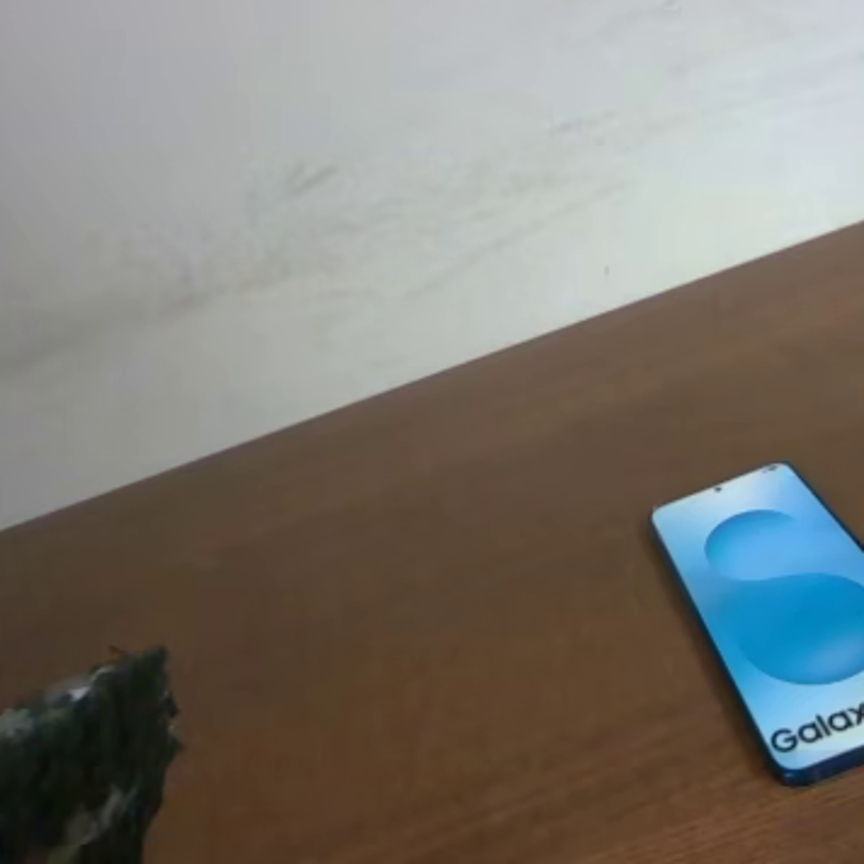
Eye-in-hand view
How far to go forward till I'm level with the phone?
(1) 16.4 cm
(2) 32.0 cm
(3) 121.4 cm
(4) 62.3 cm
-> 1
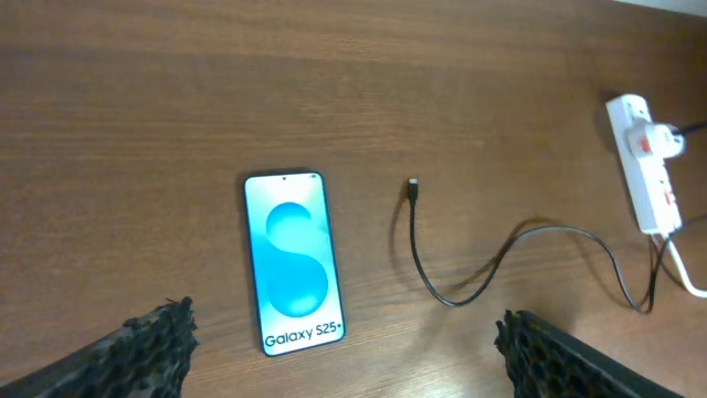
How far to go forward till I'm level with the phone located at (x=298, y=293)?
(1) 18.0 cm
(2) 84.8 cm
(3) 39.1 cm
-> 1
